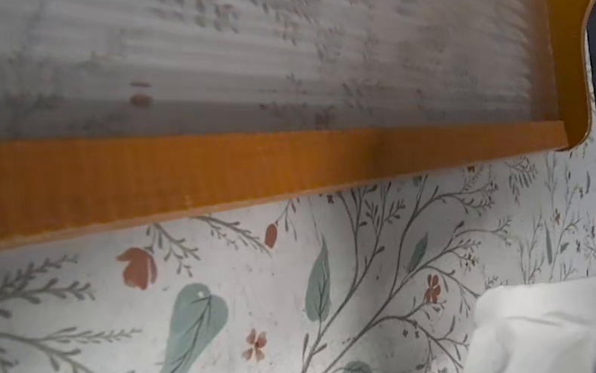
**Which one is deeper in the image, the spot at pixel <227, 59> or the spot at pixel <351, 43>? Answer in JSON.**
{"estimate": "spot at pixel <351, 43>"}

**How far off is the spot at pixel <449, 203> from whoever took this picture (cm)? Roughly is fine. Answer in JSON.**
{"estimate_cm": 29}

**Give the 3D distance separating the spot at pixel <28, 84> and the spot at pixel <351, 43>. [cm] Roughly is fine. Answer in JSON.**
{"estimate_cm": 14}

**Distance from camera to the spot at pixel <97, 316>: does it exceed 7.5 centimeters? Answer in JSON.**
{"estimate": true}

